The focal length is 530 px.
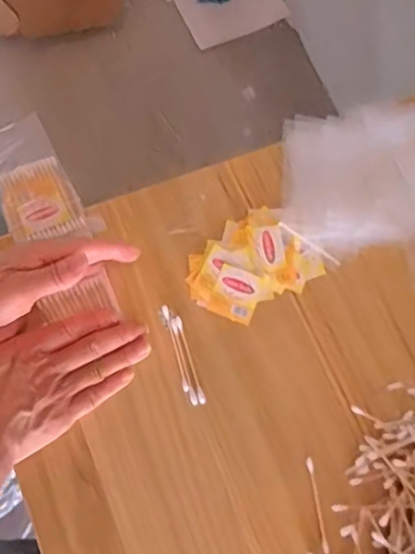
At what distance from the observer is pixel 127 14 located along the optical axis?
1237 mm

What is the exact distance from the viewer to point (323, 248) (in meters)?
0.506

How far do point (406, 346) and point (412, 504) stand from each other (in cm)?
13.1

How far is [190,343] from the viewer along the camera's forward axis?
0.470 metres

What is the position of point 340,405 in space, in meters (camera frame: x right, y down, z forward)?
(0.109, 0.107, 0.485)

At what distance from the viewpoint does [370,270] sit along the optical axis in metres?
0.518

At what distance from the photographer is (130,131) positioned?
1.138 m

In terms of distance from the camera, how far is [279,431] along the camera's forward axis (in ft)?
1.549

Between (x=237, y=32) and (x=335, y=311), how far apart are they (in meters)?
1.010

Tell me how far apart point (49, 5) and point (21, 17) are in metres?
0.069

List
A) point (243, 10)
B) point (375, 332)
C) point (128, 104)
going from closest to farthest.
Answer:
point (375, 332) → point (128, 104) → point (243, 10)

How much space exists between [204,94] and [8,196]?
0.858m

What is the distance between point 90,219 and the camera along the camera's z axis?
1.499ft

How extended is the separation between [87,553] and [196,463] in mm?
110

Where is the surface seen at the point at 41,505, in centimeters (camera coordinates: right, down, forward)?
(-12.9, 17.4, 40.6)

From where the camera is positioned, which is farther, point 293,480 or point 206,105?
point 206,105

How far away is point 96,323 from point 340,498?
0.254m

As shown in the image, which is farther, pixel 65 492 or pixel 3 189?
pixel 3 189

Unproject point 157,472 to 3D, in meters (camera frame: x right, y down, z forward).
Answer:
(-0.045, 0.161, 0.456)

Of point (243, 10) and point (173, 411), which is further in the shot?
point (243, 10)

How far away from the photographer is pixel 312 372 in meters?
0.485

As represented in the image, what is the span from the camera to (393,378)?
1.690 ft

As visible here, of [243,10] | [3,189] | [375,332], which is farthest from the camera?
[243,10]
